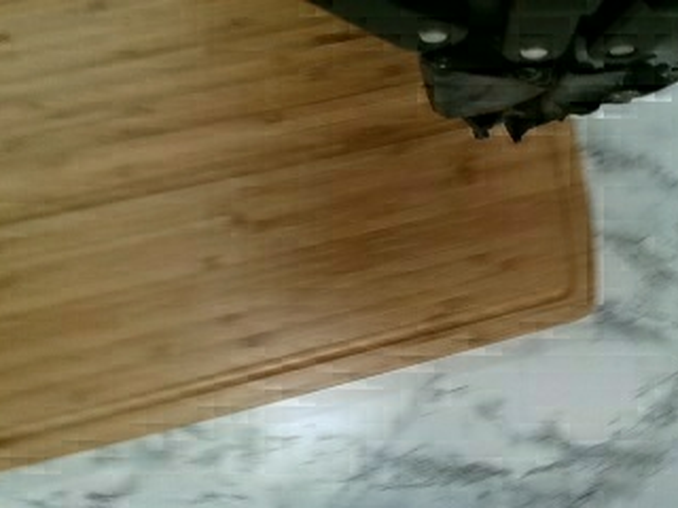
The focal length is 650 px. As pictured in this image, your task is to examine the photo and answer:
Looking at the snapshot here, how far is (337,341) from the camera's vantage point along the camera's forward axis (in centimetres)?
38.7

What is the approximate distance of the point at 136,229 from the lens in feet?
1.287

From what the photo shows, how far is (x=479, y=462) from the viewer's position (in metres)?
0.400

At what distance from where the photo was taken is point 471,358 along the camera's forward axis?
40.4 cm

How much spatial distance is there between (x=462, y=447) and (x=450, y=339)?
6.9 centimetres

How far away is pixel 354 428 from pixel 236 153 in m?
0.181

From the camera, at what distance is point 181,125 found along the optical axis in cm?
40.3

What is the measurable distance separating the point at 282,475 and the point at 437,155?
21.5 centimetres

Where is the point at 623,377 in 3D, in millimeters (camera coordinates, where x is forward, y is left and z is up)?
(412, -184, -80)

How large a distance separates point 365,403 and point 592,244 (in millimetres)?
172

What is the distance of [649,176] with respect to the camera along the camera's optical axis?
1.408ft

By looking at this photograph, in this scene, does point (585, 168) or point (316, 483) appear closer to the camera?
point (316, 483)

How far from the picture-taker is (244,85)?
1.341 ft

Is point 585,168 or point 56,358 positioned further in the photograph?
point 585,168

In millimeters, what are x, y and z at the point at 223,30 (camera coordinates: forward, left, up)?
(415, 72, 140)

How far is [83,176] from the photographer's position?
0.397 metres

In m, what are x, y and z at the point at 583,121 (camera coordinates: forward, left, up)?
(0.432, -0.165, 0.090)

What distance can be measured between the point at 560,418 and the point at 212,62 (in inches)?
12.25

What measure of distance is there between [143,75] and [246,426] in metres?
0.221

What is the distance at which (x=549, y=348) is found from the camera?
409 mm
